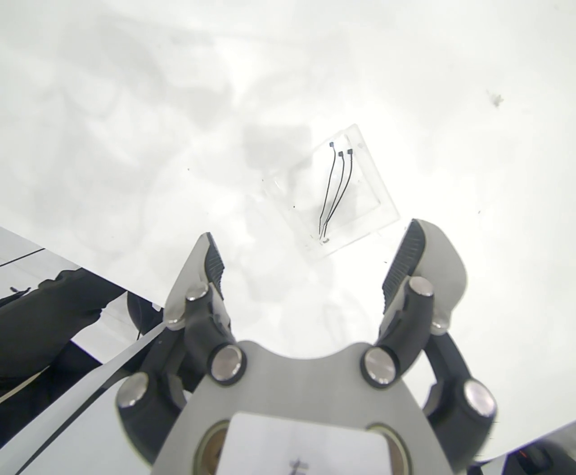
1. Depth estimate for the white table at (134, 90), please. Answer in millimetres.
about 186 millimetres
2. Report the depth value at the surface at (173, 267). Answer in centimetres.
about 24.6 centimetres
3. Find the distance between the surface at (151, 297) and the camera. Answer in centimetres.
about 26.3 centimetres
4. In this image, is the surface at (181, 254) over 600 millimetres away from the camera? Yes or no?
no
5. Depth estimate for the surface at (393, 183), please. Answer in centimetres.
about 20.9 centimetres
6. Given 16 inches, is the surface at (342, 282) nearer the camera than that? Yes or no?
yes
